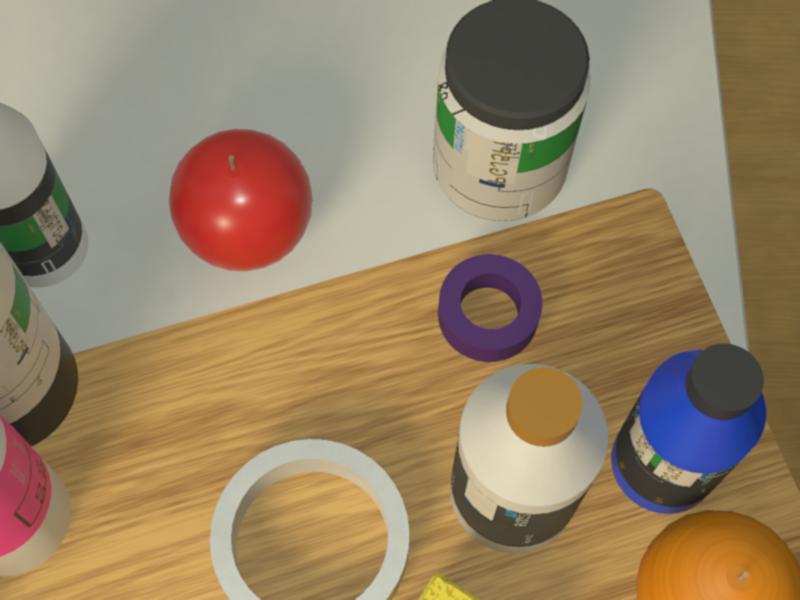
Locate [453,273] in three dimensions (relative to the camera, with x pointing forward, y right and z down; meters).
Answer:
(0.653, 0.028, -0.014)

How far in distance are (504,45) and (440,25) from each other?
0.14 metres

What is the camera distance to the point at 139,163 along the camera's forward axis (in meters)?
0.70

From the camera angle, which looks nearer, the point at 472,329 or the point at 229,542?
the point at 229,542

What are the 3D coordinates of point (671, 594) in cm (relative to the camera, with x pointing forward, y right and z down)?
(54.7, 12.1, 13.1)

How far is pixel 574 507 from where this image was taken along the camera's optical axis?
55.7cm

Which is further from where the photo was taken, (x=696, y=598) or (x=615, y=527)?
(x=615, y=527)

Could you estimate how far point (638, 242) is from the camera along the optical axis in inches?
26.87

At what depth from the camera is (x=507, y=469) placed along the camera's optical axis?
517mm

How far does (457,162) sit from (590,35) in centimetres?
15.3

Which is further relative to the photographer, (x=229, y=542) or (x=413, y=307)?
(x=413, y=307)

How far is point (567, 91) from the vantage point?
0.59 m

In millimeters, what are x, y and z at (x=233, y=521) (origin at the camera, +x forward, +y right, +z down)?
(596, -81, 107)

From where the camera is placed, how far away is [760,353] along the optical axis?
4.371ft

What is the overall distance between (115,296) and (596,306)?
26.1 cm

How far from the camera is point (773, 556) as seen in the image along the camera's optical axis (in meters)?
0.55

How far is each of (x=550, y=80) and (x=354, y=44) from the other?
6.98 inches

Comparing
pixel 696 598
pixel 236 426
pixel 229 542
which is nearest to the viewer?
pixel 696 598

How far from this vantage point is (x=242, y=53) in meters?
0.73

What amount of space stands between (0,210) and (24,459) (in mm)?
124

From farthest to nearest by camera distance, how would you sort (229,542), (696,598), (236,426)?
(236,426)
(229,542)
(696,598)

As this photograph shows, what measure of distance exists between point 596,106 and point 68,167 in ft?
1.00

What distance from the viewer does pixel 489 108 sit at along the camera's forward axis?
589mm
